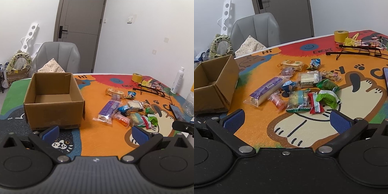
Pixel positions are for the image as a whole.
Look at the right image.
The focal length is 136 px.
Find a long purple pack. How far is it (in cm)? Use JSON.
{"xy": [267, 89], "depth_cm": 37.9}
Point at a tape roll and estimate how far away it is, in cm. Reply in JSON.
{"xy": [341, 35], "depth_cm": 61.8}
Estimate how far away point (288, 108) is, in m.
0.324
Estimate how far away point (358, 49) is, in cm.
54.5
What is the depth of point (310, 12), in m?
1.982
